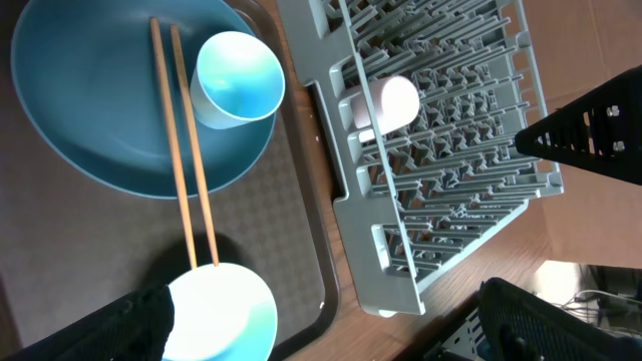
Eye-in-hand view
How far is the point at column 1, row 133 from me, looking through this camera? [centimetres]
24.6 cm
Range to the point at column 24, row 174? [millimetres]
252 mm
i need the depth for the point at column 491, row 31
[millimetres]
652 mm
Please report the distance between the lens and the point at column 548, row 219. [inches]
32.3 in
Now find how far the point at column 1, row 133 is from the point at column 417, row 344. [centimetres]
55.0 cm
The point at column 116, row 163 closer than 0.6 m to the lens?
yes
